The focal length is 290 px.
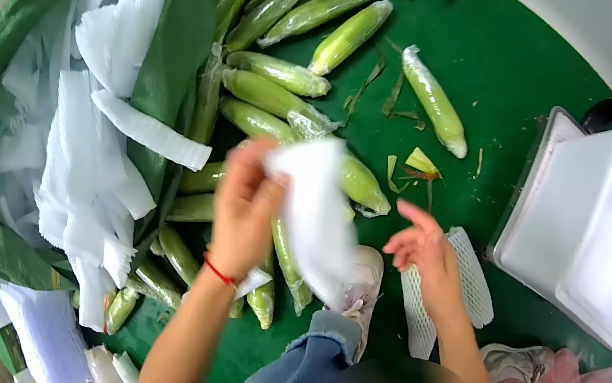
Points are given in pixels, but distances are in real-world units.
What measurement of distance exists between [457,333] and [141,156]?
1.653 feet

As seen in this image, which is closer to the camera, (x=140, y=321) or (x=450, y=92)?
(x=450, y=92)

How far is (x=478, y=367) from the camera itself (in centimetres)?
24.1

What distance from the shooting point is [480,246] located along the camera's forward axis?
50.4 centimetres

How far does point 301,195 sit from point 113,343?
84.8cm

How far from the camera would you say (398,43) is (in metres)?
0.521

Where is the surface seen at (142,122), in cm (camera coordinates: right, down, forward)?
(-24.0, -10.4, 37.1)

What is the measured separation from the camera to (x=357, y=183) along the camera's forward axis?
1.588 ft

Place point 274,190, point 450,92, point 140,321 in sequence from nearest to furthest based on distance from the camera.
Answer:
point 274,190
point 450,92
point 140,321

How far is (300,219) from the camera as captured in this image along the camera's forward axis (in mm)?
284

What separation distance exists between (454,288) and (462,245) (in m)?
0.236

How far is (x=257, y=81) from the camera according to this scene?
0.497 metres

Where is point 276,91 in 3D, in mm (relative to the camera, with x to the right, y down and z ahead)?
(-55, -180, 500)

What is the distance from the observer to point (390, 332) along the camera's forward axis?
1.725 ft

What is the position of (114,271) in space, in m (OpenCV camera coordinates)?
(-0.275, 0.109, 0.337)

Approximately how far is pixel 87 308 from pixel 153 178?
23.1cm

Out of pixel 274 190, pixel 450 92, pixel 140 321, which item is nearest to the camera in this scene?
pixel 274 190

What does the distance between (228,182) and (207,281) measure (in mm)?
100

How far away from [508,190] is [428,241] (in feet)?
1.273

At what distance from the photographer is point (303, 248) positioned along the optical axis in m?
0.297

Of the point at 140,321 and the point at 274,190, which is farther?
the point at 140,321

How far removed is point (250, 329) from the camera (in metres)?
0.584
